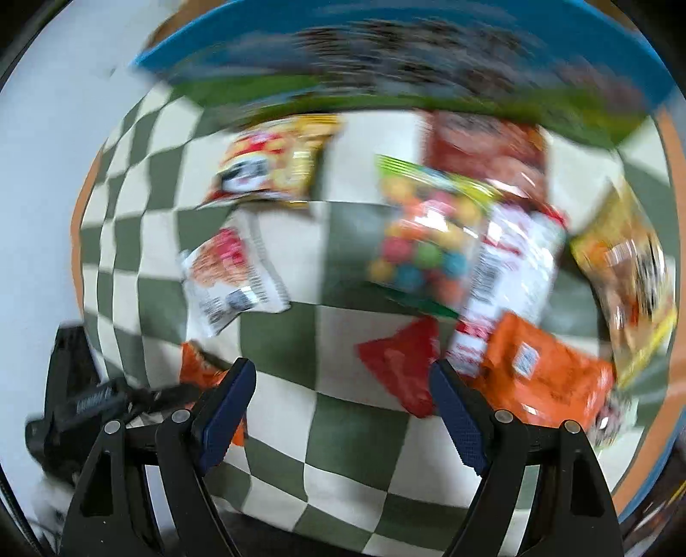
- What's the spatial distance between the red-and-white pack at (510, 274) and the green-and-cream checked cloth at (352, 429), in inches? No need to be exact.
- 6 in.
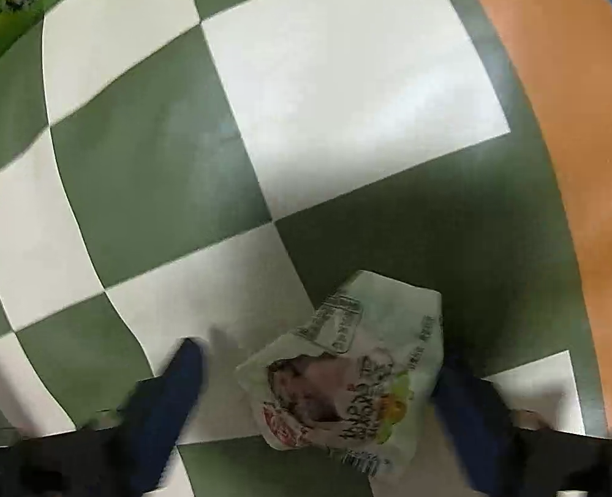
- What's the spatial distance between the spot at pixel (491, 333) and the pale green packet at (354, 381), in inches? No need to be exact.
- 2 in.
